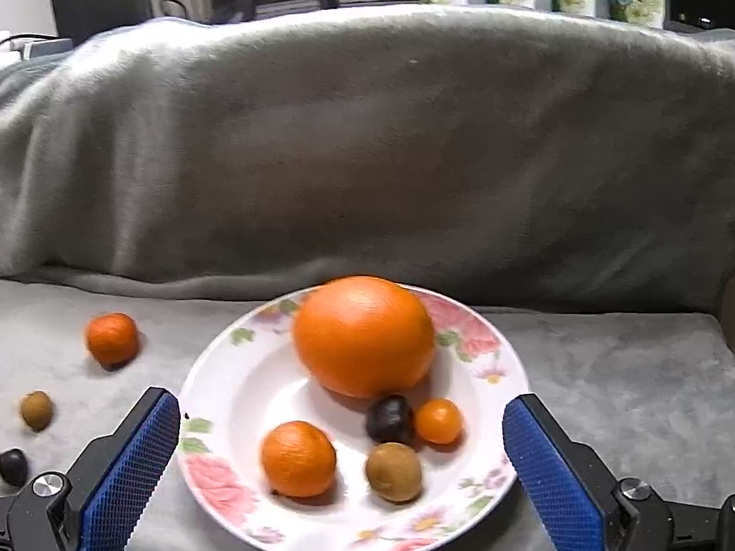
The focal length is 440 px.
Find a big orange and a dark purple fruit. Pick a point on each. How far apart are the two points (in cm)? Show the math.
Big orange: at (361, 332), depth ≈ 20.7 cm
Dark purple fruit: at (392, 416), depth ≈ 20.3 cm
Offset across the image ≈ 4.4 cm
Depth offset = 20.7 - 20.3 = 0.4 cm
Total distance = sqrt(offset across the image^2 + depth offset^2) = sqrt(4.4^2 + 0.4^2) = 4.4 cm
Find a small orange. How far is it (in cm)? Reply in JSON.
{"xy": [297, 454], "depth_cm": 18.0}
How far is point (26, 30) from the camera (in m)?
0.476
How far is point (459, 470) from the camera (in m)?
0.183
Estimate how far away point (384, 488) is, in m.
0.176
